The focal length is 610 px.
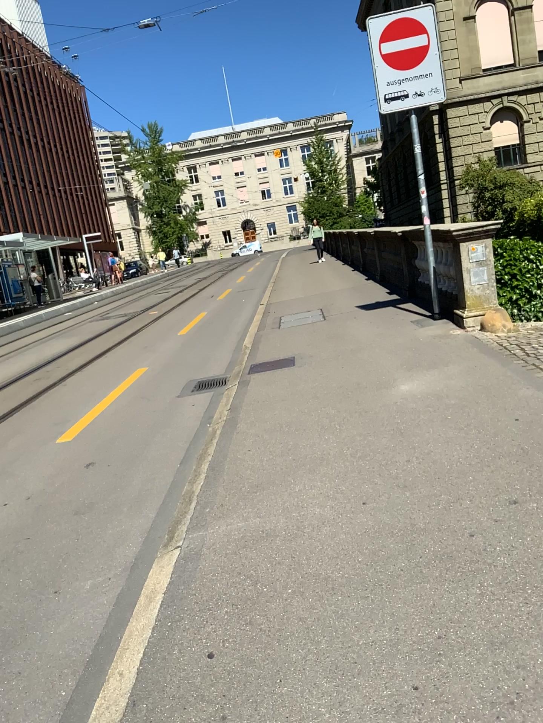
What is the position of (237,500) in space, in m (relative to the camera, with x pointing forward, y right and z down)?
(3.32, -0.19, 0.77)

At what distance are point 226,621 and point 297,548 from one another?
0.53 metres

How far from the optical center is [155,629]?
7.75 ft

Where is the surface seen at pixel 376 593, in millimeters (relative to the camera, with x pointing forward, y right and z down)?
(2297, 392, 886)

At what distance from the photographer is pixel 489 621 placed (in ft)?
6.64

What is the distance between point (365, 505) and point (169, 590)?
1.01m

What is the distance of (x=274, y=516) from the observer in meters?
3.07

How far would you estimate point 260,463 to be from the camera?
12.3 feet

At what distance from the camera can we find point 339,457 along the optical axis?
3.60 meters

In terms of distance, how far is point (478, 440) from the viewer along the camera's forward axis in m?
3.48

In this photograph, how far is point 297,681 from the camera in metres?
1.94

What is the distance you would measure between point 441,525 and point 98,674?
151 cm

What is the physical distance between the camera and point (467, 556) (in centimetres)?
240

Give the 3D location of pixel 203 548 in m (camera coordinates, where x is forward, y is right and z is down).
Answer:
(2.91, -0.33, 0.90)

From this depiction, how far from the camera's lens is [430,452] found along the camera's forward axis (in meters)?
3.44
